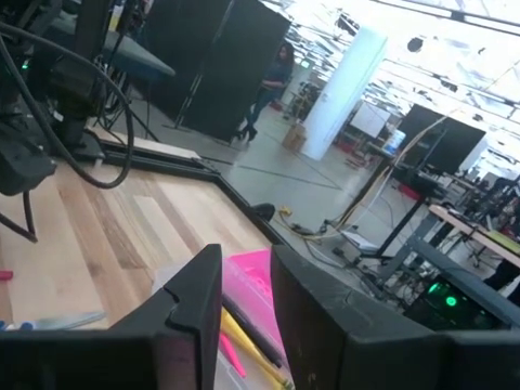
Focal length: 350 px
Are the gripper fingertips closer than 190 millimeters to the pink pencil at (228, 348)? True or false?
false

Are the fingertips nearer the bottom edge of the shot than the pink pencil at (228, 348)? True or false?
false

